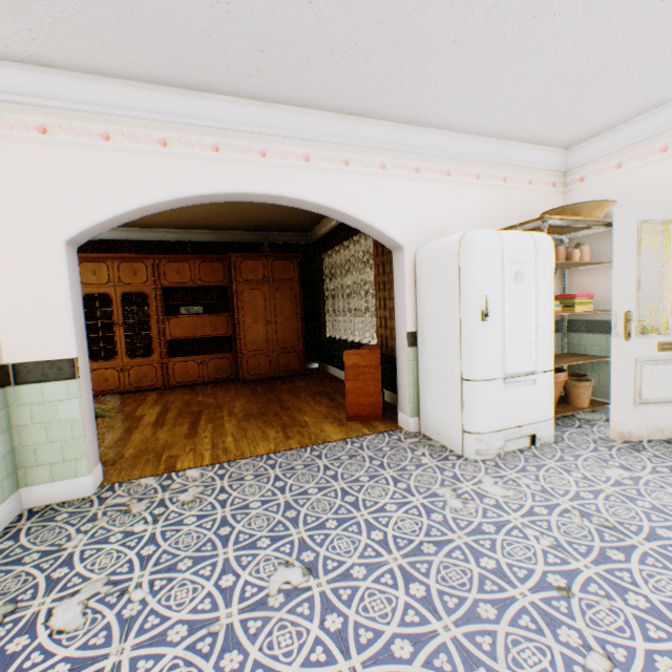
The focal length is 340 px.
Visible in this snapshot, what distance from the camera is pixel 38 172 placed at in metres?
2.49

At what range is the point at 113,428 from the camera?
436 centimetres

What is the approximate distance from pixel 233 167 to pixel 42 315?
6.29 feet

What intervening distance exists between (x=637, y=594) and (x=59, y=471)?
12.3ft

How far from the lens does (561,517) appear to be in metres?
2.16

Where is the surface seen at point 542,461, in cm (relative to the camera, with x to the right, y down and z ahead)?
(179, 109, 292)

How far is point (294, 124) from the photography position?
3053 mm

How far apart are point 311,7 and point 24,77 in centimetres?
208

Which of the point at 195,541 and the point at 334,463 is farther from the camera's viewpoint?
the point at 334,463

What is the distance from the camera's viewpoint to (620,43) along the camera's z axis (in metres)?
2.42

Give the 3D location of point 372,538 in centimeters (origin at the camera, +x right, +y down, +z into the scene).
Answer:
(22, 123, 205)

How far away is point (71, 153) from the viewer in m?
2.55

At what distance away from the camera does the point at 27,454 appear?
8.43ft

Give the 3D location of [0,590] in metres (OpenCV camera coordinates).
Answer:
(-1.79, 1.36, 1.79)

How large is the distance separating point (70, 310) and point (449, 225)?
145 inches

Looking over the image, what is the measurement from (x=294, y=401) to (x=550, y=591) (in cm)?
400

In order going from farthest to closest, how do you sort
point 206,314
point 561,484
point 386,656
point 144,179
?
point 206,314 > point 144,179 > point 561,484 > point 386,656

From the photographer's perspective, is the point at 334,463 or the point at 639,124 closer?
the point at 334,463

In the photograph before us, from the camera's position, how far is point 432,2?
6.61 feet

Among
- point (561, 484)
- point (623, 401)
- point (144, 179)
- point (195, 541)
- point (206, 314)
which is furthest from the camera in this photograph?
point (206, 314)

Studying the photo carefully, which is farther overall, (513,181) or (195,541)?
(513,181)

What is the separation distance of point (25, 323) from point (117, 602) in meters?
2.06

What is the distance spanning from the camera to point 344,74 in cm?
259
